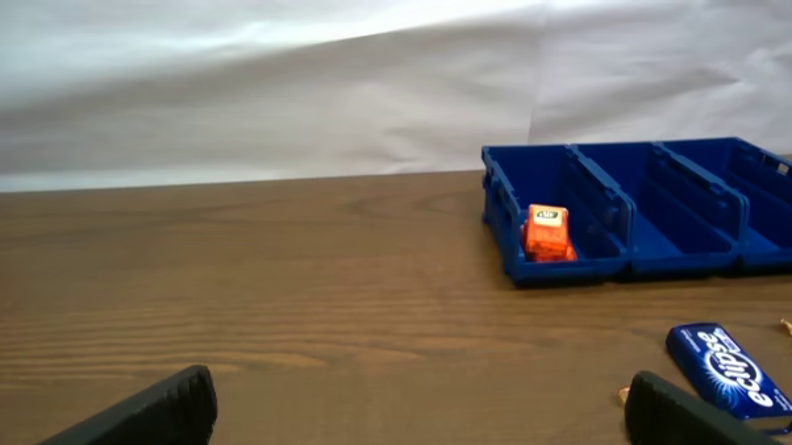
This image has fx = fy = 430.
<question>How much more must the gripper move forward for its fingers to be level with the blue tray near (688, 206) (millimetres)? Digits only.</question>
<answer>335</answer>
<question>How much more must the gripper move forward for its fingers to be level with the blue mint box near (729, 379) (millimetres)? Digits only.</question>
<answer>144</answer>
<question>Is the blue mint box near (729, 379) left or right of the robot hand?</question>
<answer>right</answer>
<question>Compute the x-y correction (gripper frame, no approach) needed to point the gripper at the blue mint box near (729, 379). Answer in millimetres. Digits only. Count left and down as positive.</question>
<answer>(-195, 128)</answer>
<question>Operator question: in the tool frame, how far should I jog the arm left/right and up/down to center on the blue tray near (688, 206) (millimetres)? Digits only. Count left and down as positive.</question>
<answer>(-253, 85)</answer>
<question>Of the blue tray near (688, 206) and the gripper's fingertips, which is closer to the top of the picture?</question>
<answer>the blue tray near (688, 206)</answer>
